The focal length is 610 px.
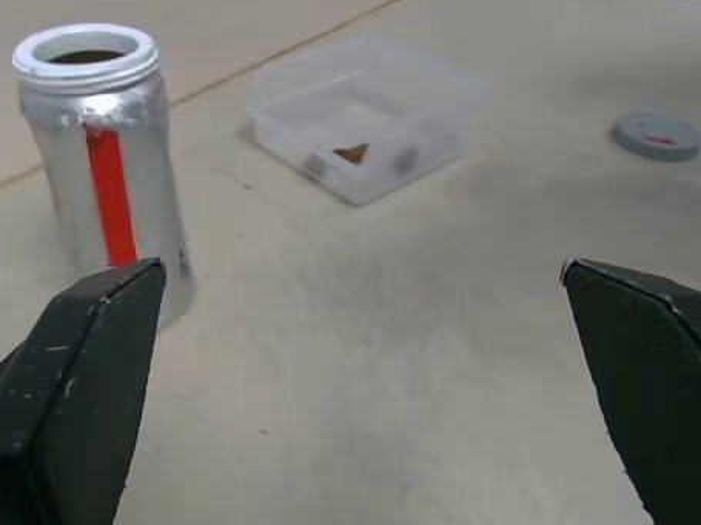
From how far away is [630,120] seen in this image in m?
0.395

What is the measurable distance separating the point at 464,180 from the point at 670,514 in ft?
0.892

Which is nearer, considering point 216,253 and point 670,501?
point 670,501

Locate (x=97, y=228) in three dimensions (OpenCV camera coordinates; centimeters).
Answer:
(-9.1, -1.2, 21.2)

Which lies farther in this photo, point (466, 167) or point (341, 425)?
point (466, 167)

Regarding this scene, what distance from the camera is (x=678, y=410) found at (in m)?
0.076

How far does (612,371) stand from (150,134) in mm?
164

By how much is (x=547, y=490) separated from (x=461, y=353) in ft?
0.196

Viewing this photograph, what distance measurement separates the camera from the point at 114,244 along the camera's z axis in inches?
8.41

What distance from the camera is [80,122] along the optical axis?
7.34 inches

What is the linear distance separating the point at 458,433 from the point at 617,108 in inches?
11.74

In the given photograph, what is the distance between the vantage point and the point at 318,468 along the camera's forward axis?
199 mm

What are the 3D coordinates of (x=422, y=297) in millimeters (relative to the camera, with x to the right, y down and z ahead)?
(31, 15, 265)

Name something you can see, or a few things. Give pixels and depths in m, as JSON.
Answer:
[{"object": "jar", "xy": [103, 156], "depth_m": 0.195}]

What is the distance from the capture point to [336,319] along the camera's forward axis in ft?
0.828

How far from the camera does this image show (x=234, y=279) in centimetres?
26.8

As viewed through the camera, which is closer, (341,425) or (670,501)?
(670,501)

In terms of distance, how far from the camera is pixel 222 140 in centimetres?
36.2
